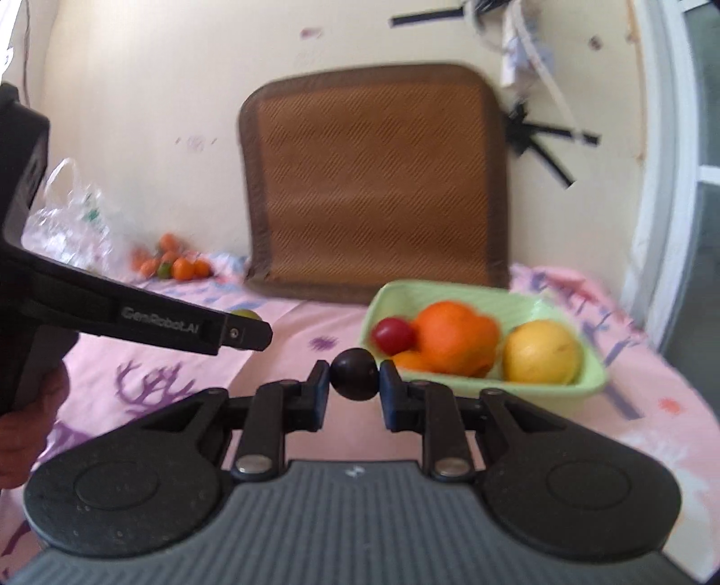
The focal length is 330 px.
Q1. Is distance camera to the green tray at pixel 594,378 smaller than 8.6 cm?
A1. no

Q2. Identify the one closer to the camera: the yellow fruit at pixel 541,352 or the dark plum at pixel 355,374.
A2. the dark plum

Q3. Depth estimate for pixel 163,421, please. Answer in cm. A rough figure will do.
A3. around 7 cm

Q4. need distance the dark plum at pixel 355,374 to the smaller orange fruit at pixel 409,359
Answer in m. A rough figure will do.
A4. around 0.09 m

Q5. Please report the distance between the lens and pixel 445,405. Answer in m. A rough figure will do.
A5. around 0.08 m

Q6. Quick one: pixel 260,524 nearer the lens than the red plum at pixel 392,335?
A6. yes

